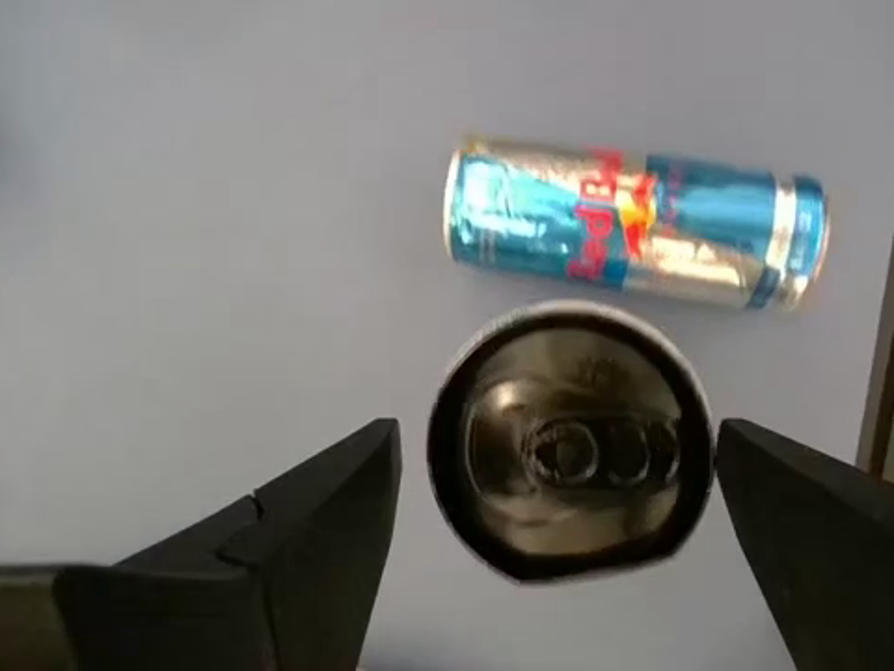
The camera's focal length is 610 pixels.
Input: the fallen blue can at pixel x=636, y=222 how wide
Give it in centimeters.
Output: It measures about 4.9 cm.
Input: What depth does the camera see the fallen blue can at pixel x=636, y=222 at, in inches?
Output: That's 8.5 in.
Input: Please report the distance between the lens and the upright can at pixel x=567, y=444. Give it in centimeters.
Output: Depth: 11.7 cm.
